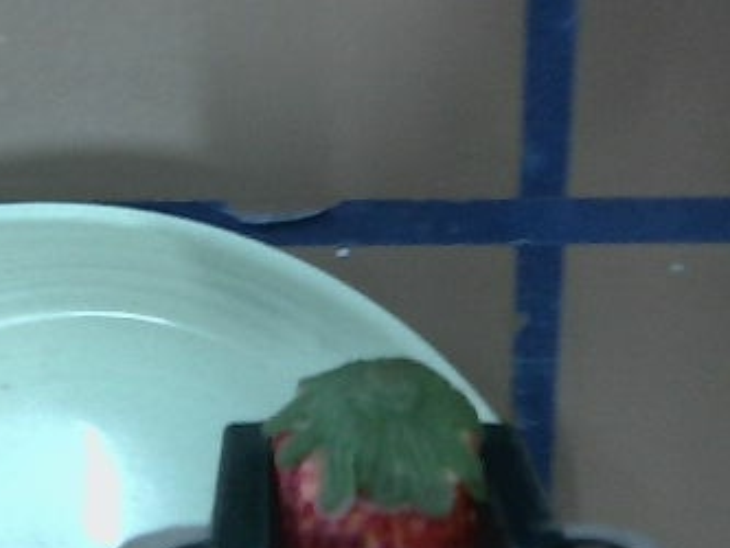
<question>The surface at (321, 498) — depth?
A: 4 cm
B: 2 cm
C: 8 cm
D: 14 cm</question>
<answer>D</answer>
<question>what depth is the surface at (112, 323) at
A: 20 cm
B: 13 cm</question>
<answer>A</answer>
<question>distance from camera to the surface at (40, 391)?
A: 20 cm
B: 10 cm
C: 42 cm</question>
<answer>A</answer>
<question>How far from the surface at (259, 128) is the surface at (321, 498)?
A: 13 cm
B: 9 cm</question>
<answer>B</answer>
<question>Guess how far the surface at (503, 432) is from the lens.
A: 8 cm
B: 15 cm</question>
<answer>B</answer>
